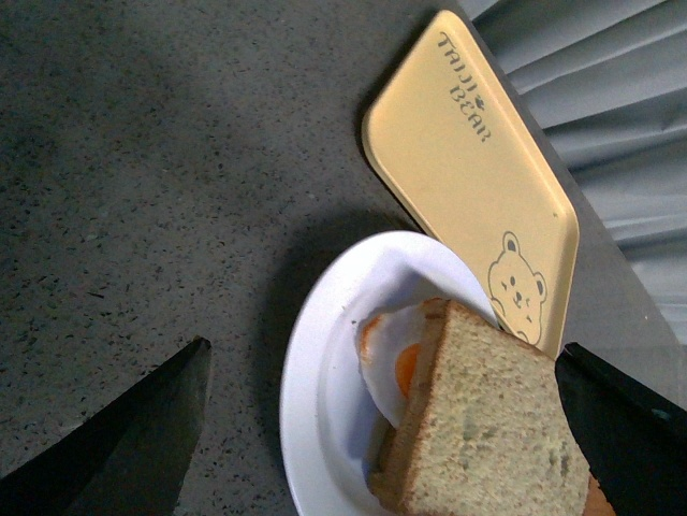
| pre-approach gripper alignment for the fried egg | 1.8cm to the right, then 10.9cm down |
| forward reach from fingertips to the fried egg | 11.6cm |
